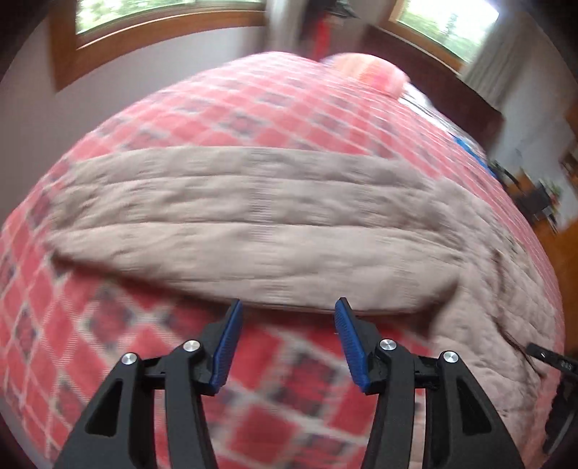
Query: Pixel <194, 80> farther than pixel <288, 403> by?
(A) 4.1 cm
(B) 8.5 cm
(C) 17.5 cm
(D) 2.0 cm
Result: C
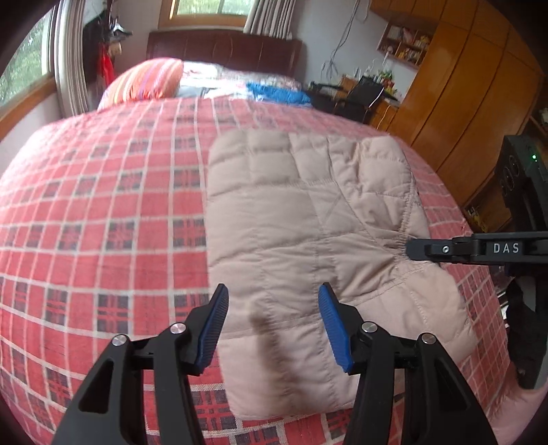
Query: The striped orange pillow @ <147, 82> farther than the red checked bedspread @ <103, 205> by?
(A) 89.0 cm
(B) 134.5 cm
(C) 58.9 cm
(D) 203.3 cm
Result: C
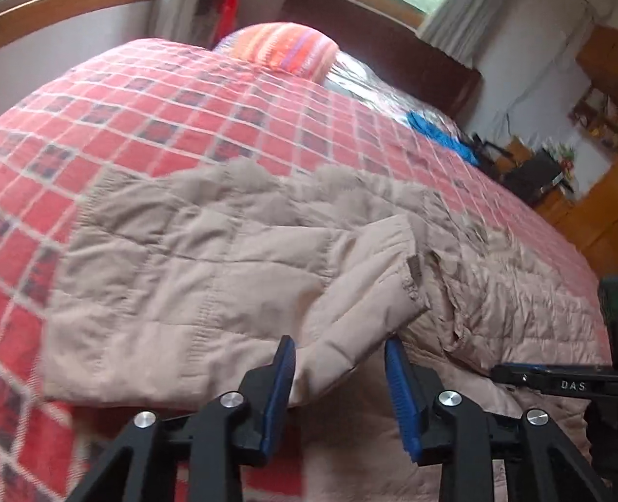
Query: Pixel <546, 120> farther than the striped pillow @ <281, 48> by?
(A) 11.8 cm
(B) 23.6 cm
(C) 94.2 cm
(D) 47.2 cm
Result: C
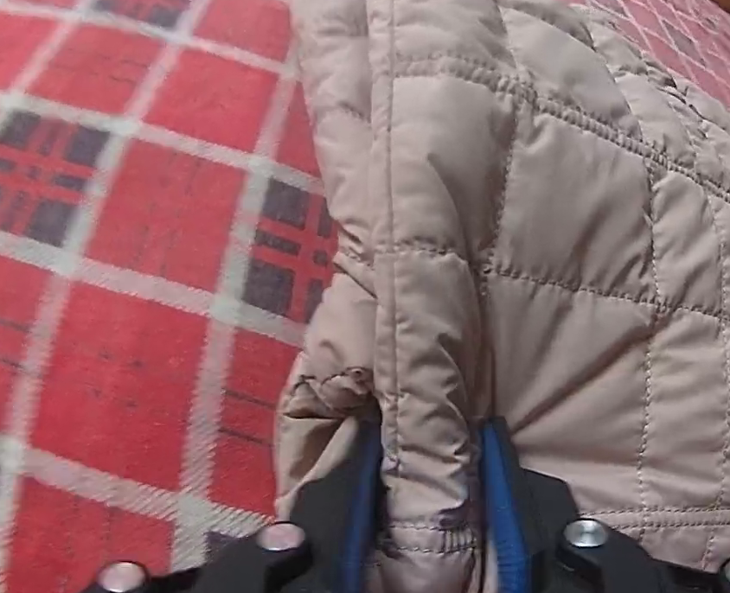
Query: Pixel <346, 315> farther than pixel <399, 485> by?
(A) 1.0 cm
(B) 2.2 cm
Result: B
